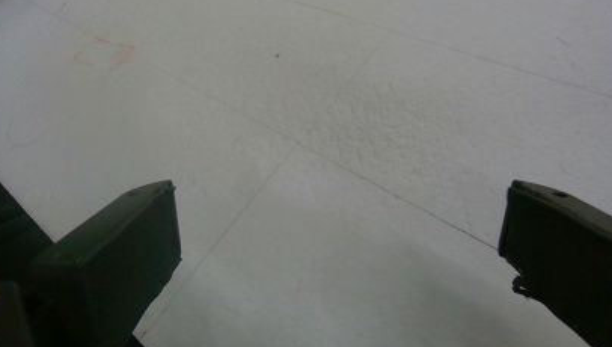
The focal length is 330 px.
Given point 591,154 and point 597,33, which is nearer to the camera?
point 591,154

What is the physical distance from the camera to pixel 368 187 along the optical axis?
149 millimetres

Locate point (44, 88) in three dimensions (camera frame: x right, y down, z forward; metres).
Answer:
(-0.181, -0.059, 0.226)

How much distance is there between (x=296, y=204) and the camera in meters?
0.15

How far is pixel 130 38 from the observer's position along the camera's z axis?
23.6 cm

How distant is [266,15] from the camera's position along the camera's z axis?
0.22 m

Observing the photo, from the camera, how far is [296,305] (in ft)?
0.43

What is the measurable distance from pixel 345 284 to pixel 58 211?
0.507 feet

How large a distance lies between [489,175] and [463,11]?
110mm

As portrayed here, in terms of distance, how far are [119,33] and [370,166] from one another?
0.21 metres

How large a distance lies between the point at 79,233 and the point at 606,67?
0.22 meters

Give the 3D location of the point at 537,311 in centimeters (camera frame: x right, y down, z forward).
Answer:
(8.2, 4.9, 11.5)

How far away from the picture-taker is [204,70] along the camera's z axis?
20.6 cm

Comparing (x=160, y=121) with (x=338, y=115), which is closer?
(x=338, y=115)

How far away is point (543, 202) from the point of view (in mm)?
75

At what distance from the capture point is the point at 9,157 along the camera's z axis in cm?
19.8

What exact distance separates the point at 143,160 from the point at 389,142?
0.13m

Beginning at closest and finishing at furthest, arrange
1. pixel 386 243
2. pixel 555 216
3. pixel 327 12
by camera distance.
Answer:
pixel 555 216 → pixel 386 243 → pixel 327 12

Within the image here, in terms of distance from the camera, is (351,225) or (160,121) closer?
(351,225)

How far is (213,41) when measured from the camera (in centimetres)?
21.8

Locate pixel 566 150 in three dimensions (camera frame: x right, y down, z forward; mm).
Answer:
(114, -10, 141)

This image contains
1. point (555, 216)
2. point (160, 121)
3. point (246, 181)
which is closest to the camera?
point (555, 216)

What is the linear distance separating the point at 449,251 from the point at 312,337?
0.06m
